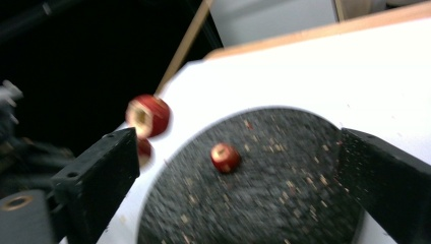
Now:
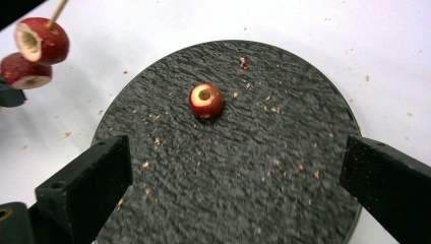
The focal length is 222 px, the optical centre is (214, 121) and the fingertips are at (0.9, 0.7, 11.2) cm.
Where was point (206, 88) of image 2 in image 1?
[221, 146]
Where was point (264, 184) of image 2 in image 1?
[283, 203]
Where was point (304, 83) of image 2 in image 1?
[295, 122]
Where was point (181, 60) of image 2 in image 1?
[202, 138]
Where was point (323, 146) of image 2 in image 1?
[323, 159]
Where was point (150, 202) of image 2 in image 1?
out of view
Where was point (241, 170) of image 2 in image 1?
[261, 199]
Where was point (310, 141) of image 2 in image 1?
[311, 157]
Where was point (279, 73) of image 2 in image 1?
[275, 123]
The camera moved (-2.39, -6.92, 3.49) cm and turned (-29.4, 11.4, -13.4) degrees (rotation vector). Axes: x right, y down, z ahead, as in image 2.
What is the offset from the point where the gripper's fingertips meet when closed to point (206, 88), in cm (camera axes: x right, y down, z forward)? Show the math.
Same point in image 1: (221, 146)
Lens distortion: small
Without the rotation = (221, 146) rotated by (29.4, -11.4, 13.4) degrees = (183, 22)
Parallax in y = 22 − 88 = -66 px
Pixels from centre = 22 − 121 = -99 px
Depth = (focal length × move down − pixels from centre × move ahead) / parallax = (222 × (-6.92) − (-99) × 3.49) / (-66) = (-1536.24 − (-345.51)) / (-66) = -1190.73 / (-66) = 18.0 cm
Right of the camera = (x − centre x) × depth / focal length = (206 − 214) × 18.0 / 222 = -0.6 cm
Down from the camera = (y − centre y) × depth / focal length = (88 − 121) × 18.0 / 222 = -2.7 cm
Offset = (right, down, depth) − fingertips = (-0.6, -2.7, 18.0) − (0.9, 0.7, 11.2) = (-1.5, -3.4, 6.8) cm
Between the fingers? no
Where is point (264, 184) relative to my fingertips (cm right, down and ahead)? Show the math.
Same point in image 1: (283, 203)
Lens distortion: small
Without the rotation = (283, 203) rotated by (29.4, -11.4, 13.4) degrees = (228, 93)
Parallax in y = 93 − 184 = -91 px
Pixels from centre = 93 − 121 = -28 px
Depth = (focal length × move down − pixels from centre × move ahead) / parallax = (222 × (-6.92) − (-28) × 3.49) / (-91) = (-1536.24 − (-97.72)) / (-91) = -1438.52 / (-91) = 15.8 cm
Right of the camera = (x − centre x) × depth / focal length = (264 − 214) × 15.8 / 222 = 3.6 cm
Down from the camera = (y − centre y) × depth / focal length = (184 − 121) × 15.8 / 222 = 4.5 cm
Offset = (right, down, depth) − fingertips = (3.6, 4.5, 15.8) − (0.9, 0.7, 11.2) = (2.7, 3.8, 4.6) cm
Between the fingers? no
